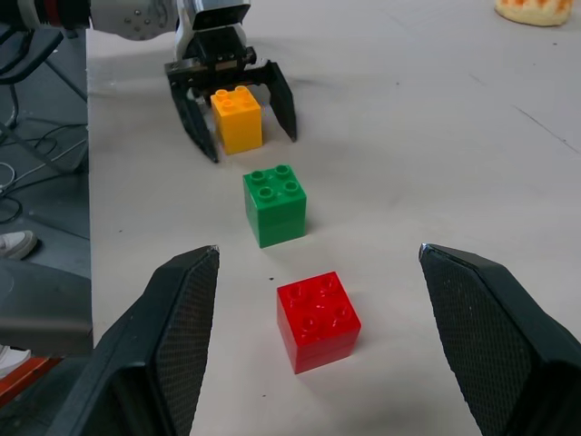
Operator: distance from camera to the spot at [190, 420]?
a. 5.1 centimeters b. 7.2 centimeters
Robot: b. 7.2 centimeters
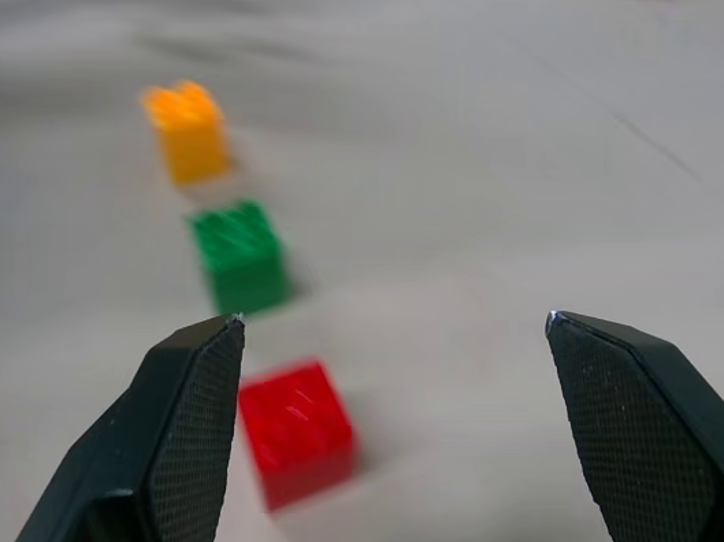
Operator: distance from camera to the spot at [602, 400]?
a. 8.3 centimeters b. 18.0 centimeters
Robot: a. 8.3 centimeters
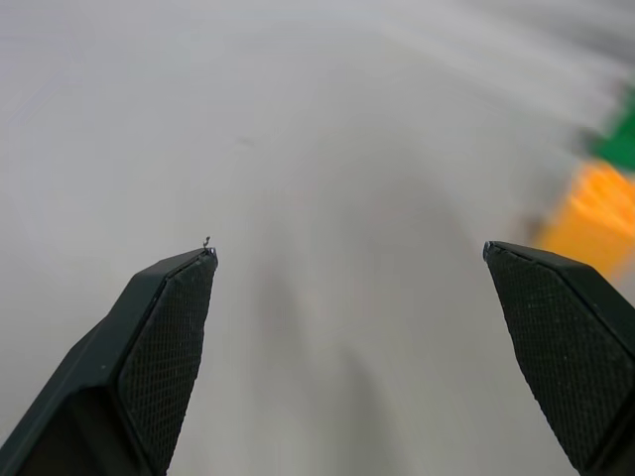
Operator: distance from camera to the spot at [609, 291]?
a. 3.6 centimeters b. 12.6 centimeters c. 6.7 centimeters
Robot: c. 6.7 centimeters
